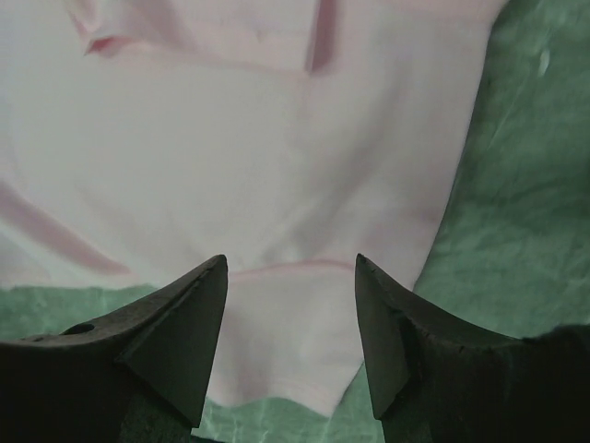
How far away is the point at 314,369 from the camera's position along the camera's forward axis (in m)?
0.255

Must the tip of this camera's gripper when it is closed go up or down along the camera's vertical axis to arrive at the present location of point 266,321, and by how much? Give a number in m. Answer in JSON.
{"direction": "down", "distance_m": 0.053}

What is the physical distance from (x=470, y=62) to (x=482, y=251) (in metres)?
0.093

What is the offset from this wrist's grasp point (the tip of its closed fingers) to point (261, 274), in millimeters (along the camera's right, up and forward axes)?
(-22, -18, 91)

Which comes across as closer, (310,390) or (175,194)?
(175,194)

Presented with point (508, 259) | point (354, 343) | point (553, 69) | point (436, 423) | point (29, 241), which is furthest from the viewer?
point (29, 241)

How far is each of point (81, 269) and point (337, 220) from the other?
228mm

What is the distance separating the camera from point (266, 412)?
0.948 ft

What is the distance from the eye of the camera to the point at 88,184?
25.9cm

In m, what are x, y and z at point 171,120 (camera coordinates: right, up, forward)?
(-0.079, 0.060, 0.219)

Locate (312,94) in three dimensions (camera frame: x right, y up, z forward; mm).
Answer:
(5, 64, 186)

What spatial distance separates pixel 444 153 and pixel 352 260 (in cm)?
7.9

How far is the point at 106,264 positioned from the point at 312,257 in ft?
0.574

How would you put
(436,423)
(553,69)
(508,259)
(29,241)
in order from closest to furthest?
(436,423) < (553,69) < (508,259) < (29,241)

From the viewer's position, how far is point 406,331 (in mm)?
75

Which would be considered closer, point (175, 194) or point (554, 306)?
point (554, 306)

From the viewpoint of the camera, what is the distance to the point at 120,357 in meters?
0.063

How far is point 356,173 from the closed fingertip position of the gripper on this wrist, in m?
0.070

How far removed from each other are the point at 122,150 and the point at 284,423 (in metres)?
0.238

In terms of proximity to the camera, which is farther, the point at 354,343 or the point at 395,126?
the point at 354,343

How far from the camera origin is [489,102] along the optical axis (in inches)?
6.36

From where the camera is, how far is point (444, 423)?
0.198ft

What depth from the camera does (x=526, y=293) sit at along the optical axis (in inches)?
7.36

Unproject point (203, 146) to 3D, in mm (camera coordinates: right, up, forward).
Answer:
(-60, 44, 218)

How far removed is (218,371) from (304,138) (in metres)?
0.198

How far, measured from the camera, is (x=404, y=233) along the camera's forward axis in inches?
7.77

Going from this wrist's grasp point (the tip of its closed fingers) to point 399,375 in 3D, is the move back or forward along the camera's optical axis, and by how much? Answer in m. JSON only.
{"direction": "back", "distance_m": 0.072}
